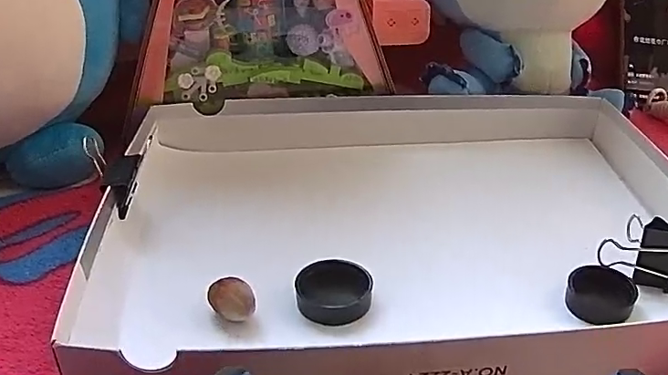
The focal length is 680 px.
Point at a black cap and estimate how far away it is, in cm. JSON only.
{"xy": [333, 290], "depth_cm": 29.0}
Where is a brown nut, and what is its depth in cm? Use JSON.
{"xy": [231, 297], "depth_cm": 26.9}
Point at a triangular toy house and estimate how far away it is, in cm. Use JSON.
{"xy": [266, 4], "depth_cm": 39.4}
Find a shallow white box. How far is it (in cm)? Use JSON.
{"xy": [348, 369], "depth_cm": 23.1}
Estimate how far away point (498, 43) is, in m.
0.444
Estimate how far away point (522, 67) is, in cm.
44.6
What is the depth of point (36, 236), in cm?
31.7
